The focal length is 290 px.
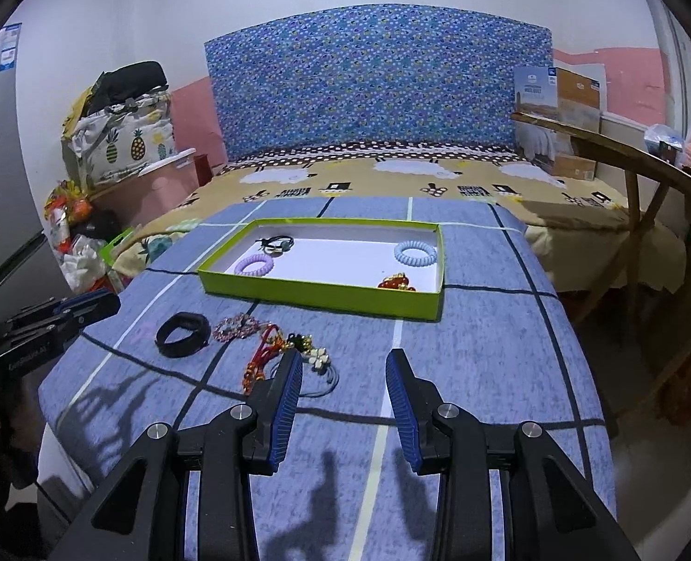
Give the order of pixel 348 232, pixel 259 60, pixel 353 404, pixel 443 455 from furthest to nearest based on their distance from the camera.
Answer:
pixel 259 60
pixel 348 232
pixel 353 404
pixel 443 455

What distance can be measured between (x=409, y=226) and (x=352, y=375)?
0.23 meters

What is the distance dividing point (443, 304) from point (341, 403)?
0.14 m

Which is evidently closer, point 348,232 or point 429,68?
point 348,232

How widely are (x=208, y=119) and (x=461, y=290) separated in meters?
1.74

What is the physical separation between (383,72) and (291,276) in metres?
1.38

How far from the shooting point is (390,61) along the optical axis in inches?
44.58

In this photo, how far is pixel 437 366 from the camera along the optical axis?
8.57 inches

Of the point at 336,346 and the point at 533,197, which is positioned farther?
the point at 533,197

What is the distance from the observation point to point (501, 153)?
124.2cm

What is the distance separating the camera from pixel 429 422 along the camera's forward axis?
7.3 cm

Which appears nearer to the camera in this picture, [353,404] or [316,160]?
[353,404]

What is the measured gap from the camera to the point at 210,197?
0.93 metres

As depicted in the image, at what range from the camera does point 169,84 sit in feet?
4.02

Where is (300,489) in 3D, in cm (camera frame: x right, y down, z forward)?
(-2.8, 13.1, 14.2)

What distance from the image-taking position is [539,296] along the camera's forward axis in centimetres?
26.9

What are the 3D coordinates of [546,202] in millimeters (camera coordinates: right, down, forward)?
(610, -239, 685)

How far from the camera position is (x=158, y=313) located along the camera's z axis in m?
0.30

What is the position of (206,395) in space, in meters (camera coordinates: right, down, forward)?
(-0.115, 0.096, 0.204)

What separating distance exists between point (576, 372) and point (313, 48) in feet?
5.40

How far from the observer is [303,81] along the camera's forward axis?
1242mm

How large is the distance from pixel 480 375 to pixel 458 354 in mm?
28

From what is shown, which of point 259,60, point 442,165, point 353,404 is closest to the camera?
point 353,404
